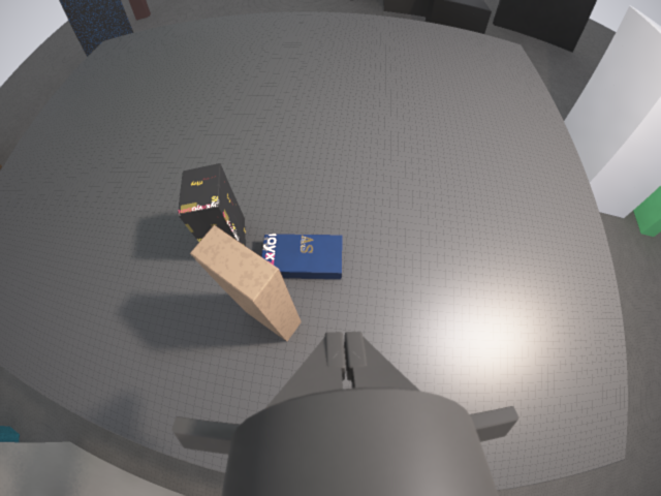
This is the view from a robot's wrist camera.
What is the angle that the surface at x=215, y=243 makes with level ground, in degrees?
0 degrees
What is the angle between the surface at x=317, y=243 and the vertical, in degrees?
90 degrees
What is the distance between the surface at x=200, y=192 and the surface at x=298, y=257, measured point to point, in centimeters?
13.1 cm
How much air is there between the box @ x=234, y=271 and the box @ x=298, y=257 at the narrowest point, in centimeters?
1.9 cm
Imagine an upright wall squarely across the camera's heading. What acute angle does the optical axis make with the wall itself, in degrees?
26 degrees
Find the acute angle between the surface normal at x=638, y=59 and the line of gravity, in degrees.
90 degrees
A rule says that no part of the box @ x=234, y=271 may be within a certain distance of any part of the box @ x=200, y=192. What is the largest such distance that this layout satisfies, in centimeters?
5.1 cm
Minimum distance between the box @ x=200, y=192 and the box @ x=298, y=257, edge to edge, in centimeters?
2.5 cm
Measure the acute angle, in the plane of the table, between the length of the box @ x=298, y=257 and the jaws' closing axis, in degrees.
2 degrees
